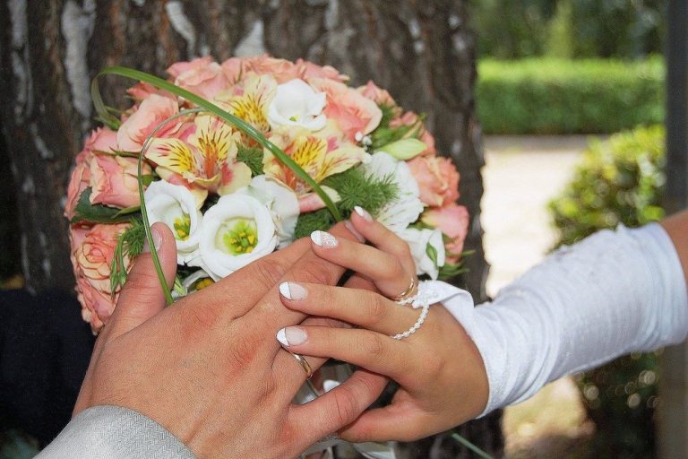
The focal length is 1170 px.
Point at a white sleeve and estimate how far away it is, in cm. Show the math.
Pixel: (580, 311)
Edges: (481, 354), (680, 266)
Apparent size = √((680 − 481)² + (354 − 266)²) = 218 px
Physical size ≈ 15.3 cm
Depth = focal length × physical size ÷ apparent size = 1170 × 15.3 ÷ 218 = 82.1 cm
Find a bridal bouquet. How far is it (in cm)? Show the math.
Pixel: (251, 174)
Edges: (68, 188), (448, 160)
Apparent size = √((448 − 68)² + (188 − 160)²) = 381 px
Physical size ≈ 23.0 cm
Depth = focal length × physical size ÷ apparent size = 1170 × 23.0 ÷ 381 = 70.6 cm
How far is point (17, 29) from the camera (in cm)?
87.1
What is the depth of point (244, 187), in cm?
69.6
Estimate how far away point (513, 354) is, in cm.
77.6
